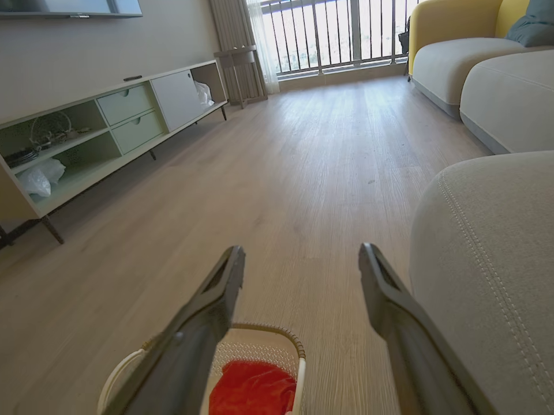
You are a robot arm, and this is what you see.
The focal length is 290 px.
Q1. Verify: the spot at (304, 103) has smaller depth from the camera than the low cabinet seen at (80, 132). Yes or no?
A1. No

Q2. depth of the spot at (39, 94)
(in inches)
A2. 58 in

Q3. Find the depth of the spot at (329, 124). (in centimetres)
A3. 196 cm

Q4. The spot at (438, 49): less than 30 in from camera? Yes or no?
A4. No

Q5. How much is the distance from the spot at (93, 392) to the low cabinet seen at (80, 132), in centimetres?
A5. 126 cm

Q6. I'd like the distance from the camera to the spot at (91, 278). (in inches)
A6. 39 in

